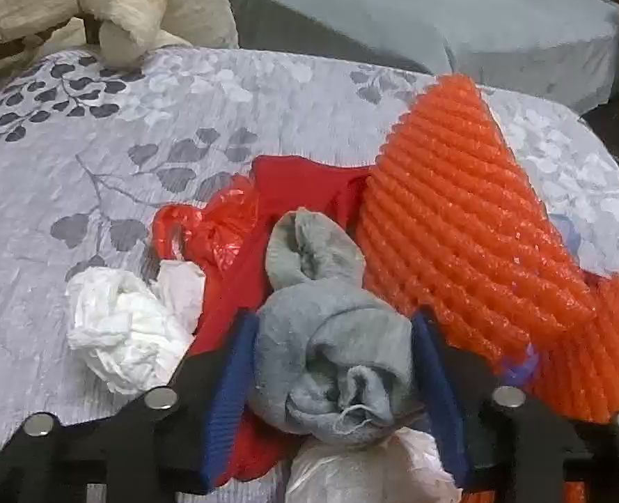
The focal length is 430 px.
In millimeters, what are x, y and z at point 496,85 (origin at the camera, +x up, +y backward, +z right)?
(306, -701, 351)

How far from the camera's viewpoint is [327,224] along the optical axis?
14.6 centimetres

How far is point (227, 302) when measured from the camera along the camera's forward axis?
138mm

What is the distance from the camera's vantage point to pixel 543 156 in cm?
29.7

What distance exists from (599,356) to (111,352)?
16.0cm

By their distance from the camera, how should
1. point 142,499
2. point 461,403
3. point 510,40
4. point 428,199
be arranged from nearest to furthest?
point 142,499
point 461,403
point 428,199
point 510,40

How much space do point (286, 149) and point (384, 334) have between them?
0.611 ft

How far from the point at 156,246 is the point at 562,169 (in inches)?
11.37

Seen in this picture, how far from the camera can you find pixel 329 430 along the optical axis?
0.350ft

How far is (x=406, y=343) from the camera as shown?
109 mm

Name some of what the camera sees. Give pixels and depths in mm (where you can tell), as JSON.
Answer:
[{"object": "red plastic bag", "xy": [209, 226], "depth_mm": 169}, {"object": "orange foam net", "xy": [459, 233]}, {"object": "rolled grey sock", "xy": [334, 366], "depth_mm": 109}]

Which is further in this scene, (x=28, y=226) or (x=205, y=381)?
(x=28, y=226)

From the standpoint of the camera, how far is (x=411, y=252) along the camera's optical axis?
0.145 meters

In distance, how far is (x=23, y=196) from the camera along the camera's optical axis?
0.217 m

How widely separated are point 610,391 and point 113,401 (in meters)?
0.175

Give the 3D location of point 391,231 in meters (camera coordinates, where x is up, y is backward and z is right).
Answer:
(0.007, -0.157, 0.031)

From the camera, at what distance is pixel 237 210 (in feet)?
0.565

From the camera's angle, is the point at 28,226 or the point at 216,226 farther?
the point at 28,226
